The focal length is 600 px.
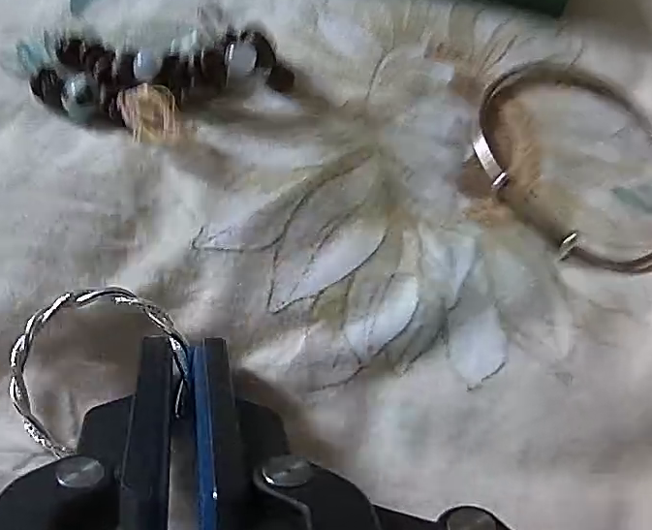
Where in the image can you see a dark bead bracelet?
[157, 77]

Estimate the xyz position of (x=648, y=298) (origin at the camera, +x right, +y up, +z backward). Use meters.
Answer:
(0.085, -0.011, -0.139)

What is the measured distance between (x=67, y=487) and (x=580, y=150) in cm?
15.1

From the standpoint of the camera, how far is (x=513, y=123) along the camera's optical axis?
0.16 m

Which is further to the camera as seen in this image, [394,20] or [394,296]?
[394,20]

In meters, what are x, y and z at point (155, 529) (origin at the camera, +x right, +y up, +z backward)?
(-0.021, -0.036, -0.072)

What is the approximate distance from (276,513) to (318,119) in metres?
0.10

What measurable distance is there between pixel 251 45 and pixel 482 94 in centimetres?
6.8

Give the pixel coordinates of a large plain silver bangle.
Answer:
(584, 169)

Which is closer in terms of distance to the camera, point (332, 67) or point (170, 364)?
point (170, 364)

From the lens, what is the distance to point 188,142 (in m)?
0.14

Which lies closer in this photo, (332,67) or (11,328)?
(11,328)

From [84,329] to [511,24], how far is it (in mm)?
159

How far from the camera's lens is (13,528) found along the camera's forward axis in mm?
62

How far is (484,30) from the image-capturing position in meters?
0.18

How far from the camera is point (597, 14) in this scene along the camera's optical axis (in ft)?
0.62

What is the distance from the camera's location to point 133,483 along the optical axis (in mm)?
78

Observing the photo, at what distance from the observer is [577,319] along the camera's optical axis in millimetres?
135

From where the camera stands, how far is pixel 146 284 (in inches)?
4.91
